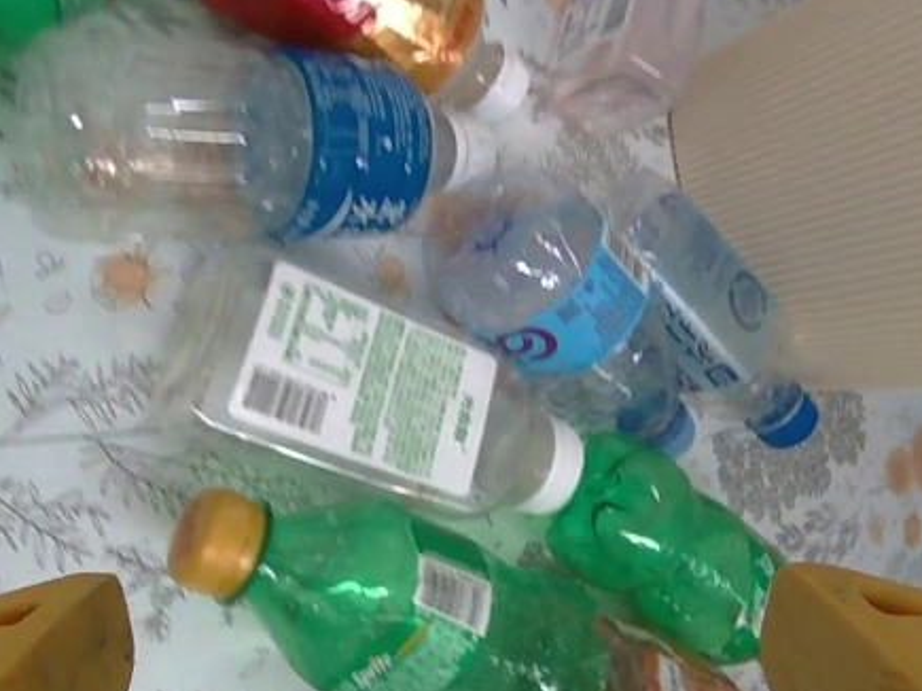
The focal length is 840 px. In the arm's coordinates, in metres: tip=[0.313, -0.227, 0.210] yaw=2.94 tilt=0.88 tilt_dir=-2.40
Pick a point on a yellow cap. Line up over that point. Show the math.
Yellow cap: at (219, 543)
Going straight down, the gripper lands at: (69, 543)
Gap right in the picture ≈ 0.032 m
Gap up in the picture ≈ 0.000 m
Picture right, in the arm's axes = (cos(yaw), sin(yaw)) = (cos(2.94), sin(2.94)) = (-0.980, 0.200)
Picture up, in the arm's axes = (-sin(yaw), cos(yaw)) = (-0.200, -0.980)
Move = gap right × picture right + gap up × picture up = 0.032 × (-0.980, 0.200) + 0.000 × (-0.200, -0.980) = (-0.031, 0.006) m
Goal = tip + move = (0.313, -0.227) + (-0.031, 0.006) = (0.282, -0.221) m
Distance to move = √((-0.031)² + 0.006²) = 0.032 m
Lined up already (within 0.02 m)? 0.032 ≥ 0.02, so no
